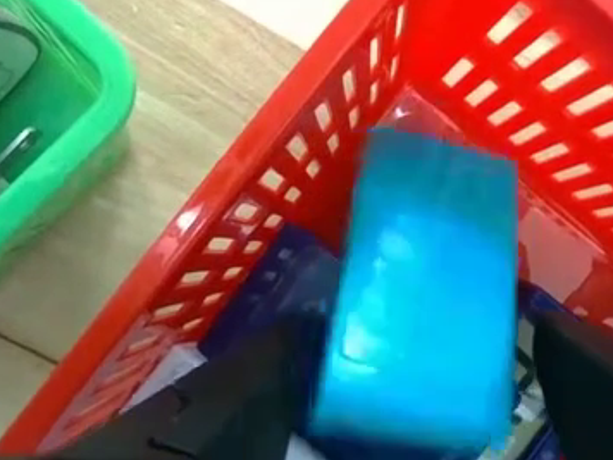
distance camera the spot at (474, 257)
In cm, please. Roughly 9.9 cm
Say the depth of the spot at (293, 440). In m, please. Roughly 0.113 m
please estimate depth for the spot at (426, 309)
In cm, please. Roughly 9.6 cm
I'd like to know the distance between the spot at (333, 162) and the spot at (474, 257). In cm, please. Roughly 4.3 cm
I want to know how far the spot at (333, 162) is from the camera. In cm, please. Roughly 12.8 cm
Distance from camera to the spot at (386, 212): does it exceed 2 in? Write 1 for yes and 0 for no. 1
